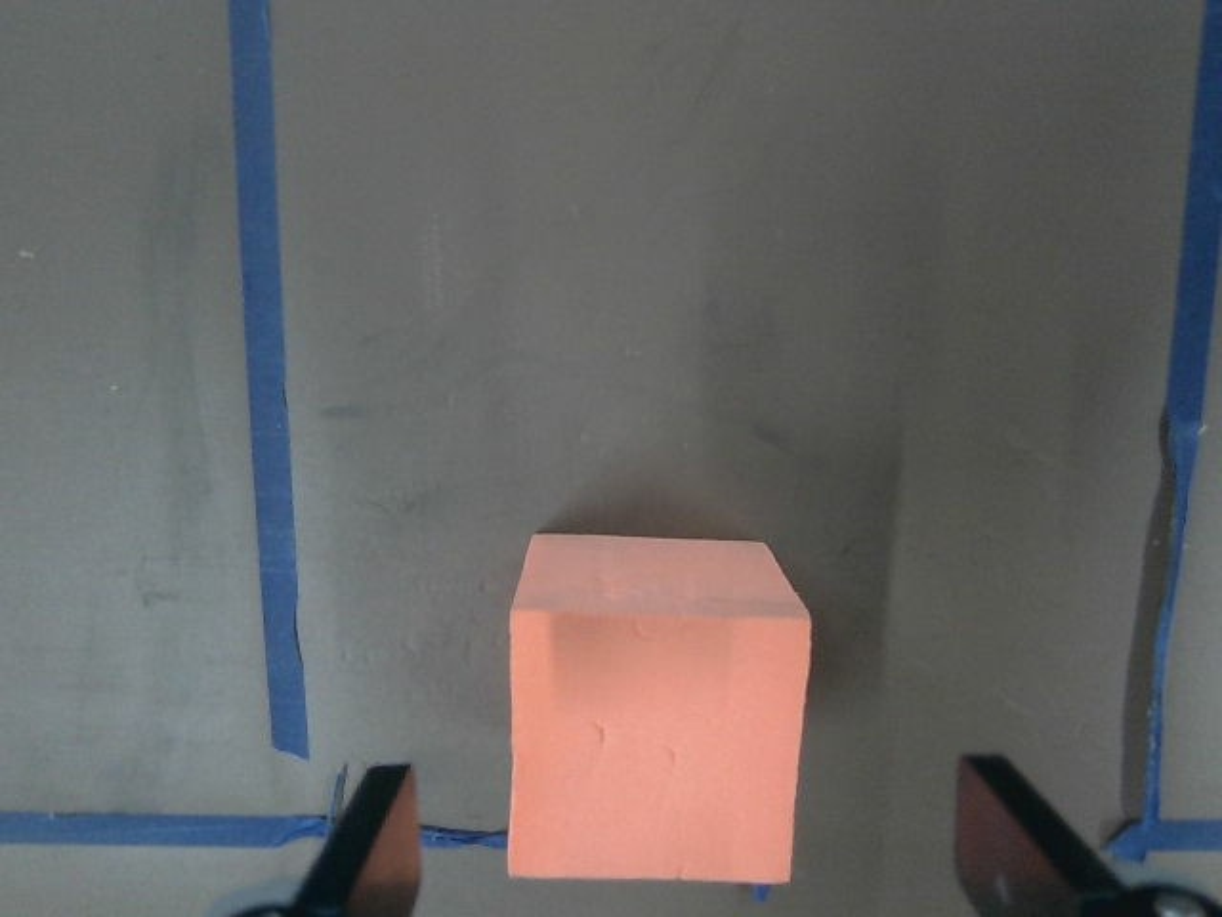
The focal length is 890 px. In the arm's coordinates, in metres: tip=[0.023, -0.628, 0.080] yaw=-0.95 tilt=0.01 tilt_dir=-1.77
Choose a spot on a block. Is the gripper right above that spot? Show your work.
Block: at (657, 736)
Where the gripper would land: (673, 734)
Error right in the image ≈ -0.004 m
Error up in the image ≈ 0.000 m
Image right, in the arm's axes = (cos(yaw), sin(yaw)) = (cos(-0.95), sin(-0.95)) = (0.582, -0.813)
Image up, in the arm's axes = (-sin(yaw), cos(yaw)) = (0.813, 0.582)
Move = error right × image right + error up × image up = -0.004 × (0.582, -0.813) + 0.000 × (0.813, 0.582) = (-0.002, 0.003) m
New position = tip + move = (0.023, -0.628) + (-0.002, 0.003) = (0.021, -0.625) m
Length of the move = √((-0.002)² + 0.003²) = 0.004 m
Lined up (within 0.02 m)? 0.004 < 0.02, so yes
